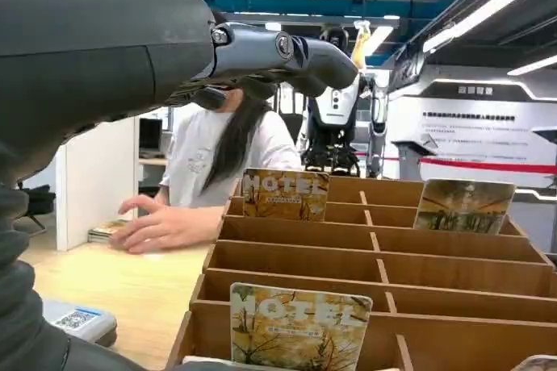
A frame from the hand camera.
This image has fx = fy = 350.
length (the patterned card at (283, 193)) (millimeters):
54
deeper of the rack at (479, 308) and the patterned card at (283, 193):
patterned card
